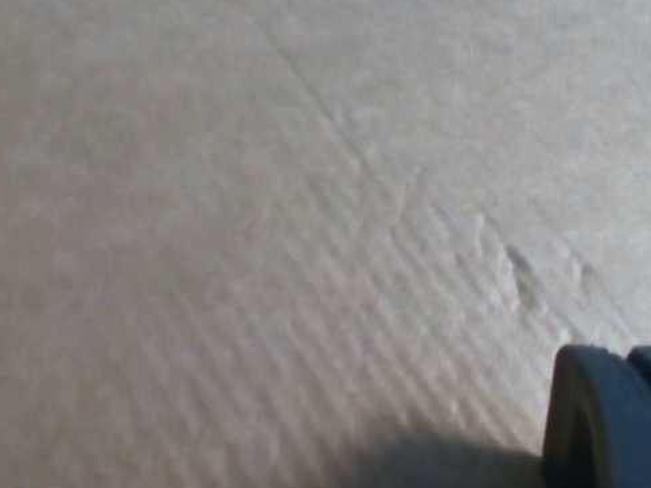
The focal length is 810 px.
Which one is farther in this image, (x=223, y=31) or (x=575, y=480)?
(x=223, y=31)

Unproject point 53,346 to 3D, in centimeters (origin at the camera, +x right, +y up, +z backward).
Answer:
(-3.8, -1.4, -11.3)

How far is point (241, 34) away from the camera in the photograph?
15.7cm

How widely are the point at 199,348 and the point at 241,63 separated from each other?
0.194ft

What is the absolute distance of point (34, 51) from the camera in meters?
0.14

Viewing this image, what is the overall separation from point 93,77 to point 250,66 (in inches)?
1.16

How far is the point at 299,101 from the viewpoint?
0.15 metres

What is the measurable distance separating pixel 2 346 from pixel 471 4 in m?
0.12

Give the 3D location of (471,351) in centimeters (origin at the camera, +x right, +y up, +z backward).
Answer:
(2.4, -1.8, -13.4)

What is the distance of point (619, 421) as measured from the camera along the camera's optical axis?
94 mm

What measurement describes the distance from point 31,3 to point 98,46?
0.01 meters

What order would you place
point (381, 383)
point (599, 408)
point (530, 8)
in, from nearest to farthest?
point (599, 408) → point (381, 383) → point (530, 8)

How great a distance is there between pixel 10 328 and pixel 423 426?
0.06m

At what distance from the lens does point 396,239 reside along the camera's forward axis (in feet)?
0.46

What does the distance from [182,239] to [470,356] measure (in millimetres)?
50

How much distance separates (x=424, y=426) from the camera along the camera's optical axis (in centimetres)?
12.5

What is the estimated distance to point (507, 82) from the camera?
0.17 m

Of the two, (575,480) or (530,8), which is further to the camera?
(530,8)

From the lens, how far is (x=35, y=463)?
0.10m

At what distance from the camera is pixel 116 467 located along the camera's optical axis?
108mm

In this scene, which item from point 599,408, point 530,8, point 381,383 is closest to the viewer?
point 599,408

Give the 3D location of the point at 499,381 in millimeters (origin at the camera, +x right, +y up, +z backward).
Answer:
(28, -22, -133)

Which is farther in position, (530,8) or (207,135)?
(530,8)
